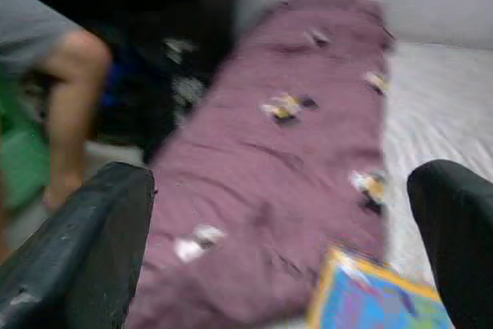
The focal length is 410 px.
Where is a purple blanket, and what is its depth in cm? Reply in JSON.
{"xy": [263, 223], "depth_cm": 58.2}
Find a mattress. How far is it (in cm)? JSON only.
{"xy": [492, 111], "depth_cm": 102.5}
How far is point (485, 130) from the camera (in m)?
0.943
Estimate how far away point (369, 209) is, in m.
0.672
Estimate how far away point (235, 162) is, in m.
0.784
